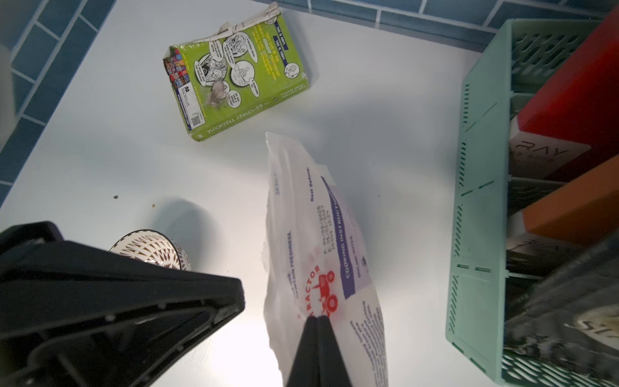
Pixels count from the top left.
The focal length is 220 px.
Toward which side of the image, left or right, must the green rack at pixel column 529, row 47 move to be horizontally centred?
left
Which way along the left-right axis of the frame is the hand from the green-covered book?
right
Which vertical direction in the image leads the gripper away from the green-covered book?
down
